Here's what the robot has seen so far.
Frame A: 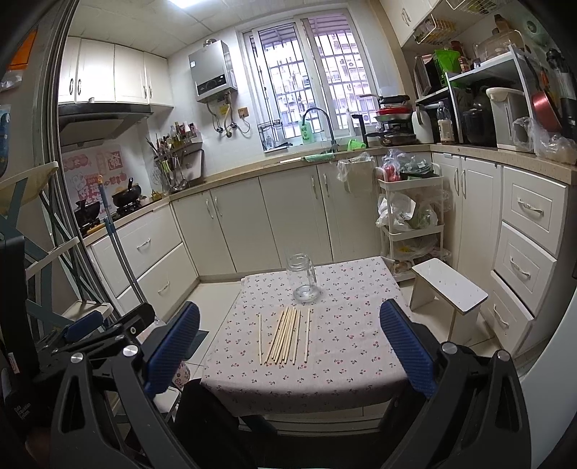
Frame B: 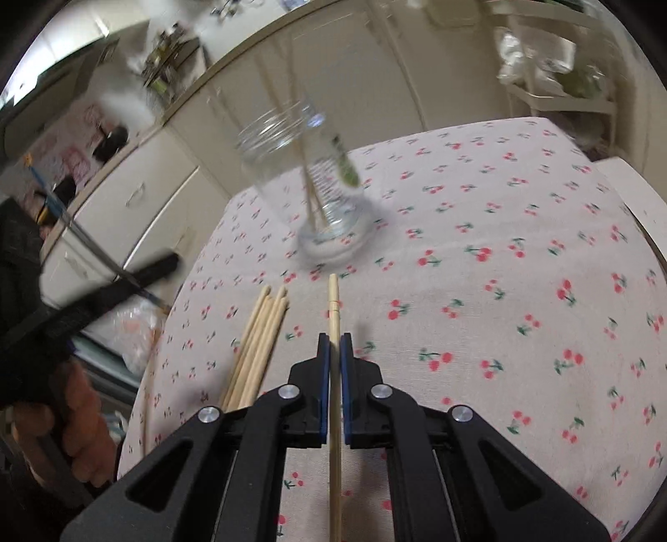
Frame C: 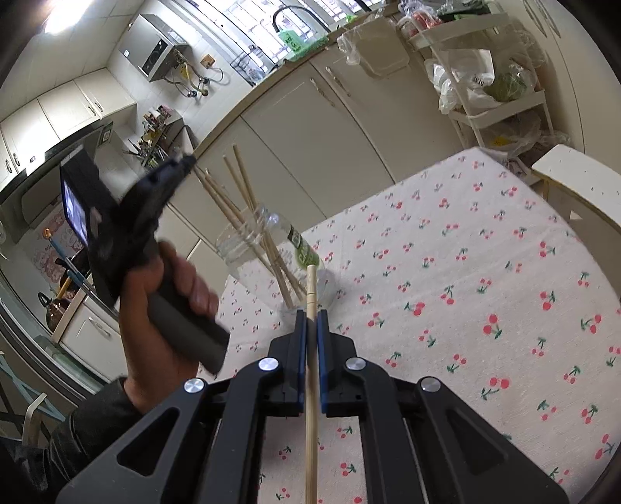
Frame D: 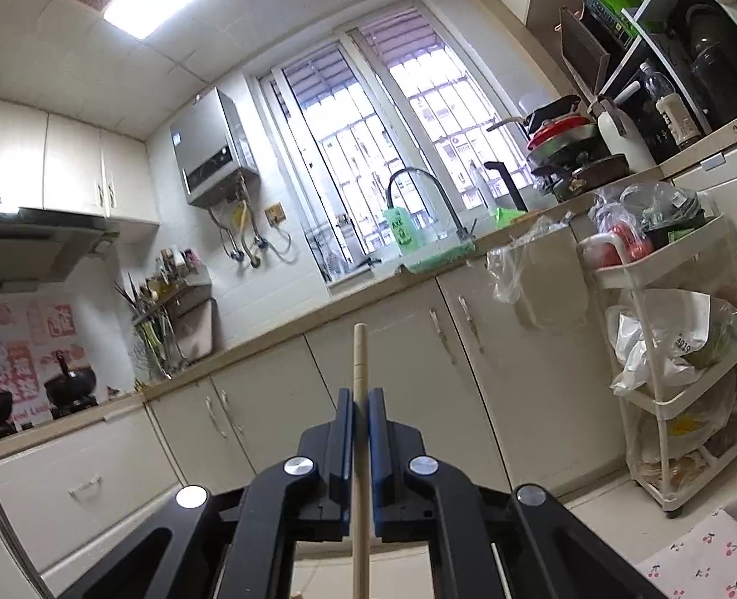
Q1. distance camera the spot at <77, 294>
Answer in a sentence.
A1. The depth of the spot at <77, 294> is 1.36 metres.

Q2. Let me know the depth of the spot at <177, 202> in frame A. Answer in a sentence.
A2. The spot at <177, 202> in frame A has a depth from the camera of 1.52 metres.

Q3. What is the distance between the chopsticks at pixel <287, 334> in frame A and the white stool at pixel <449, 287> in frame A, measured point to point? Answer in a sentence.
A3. Measured point to point, the chopsticks at pixel <287, 334> in frame A and the white stool at pixel <449, 287> in frame A are 0.69 metres apart.

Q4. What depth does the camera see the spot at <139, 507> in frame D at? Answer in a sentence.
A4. Seen from the camera, the spot at <139, 507> in frame D lies at a depth of 0.81 metres.

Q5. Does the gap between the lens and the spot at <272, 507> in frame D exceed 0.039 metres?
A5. yes

